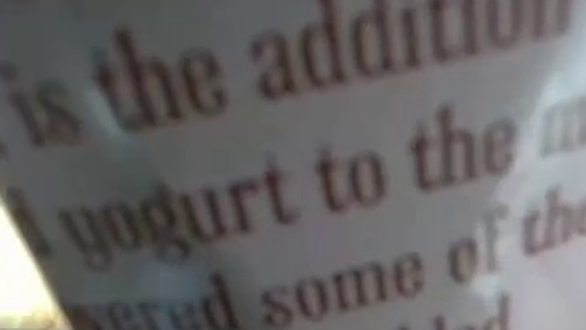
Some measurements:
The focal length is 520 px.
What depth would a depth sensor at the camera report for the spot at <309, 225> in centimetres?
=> 4.3 cm
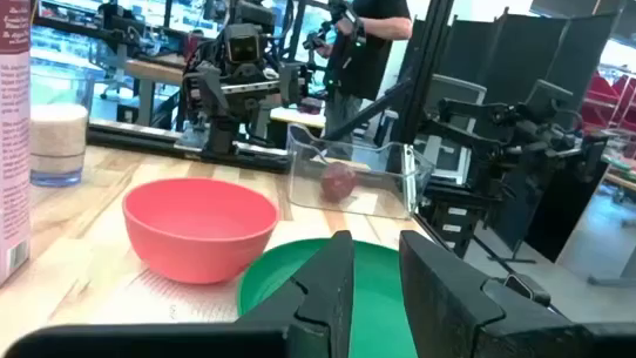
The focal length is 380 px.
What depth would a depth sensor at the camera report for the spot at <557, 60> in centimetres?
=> 241.9 cm
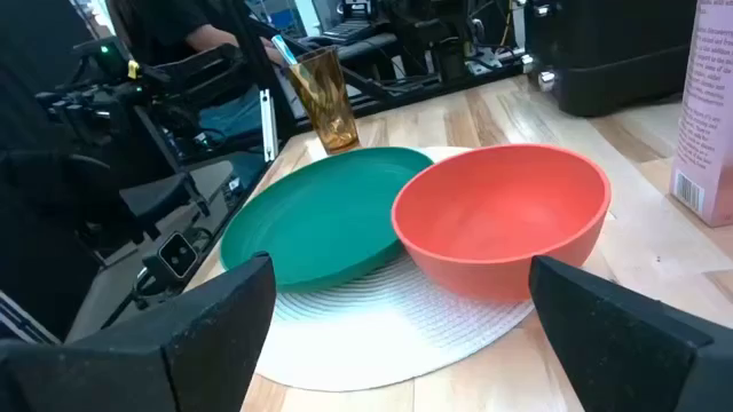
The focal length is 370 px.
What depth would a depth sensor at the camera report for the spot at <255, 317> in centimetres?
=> 8.9 cm
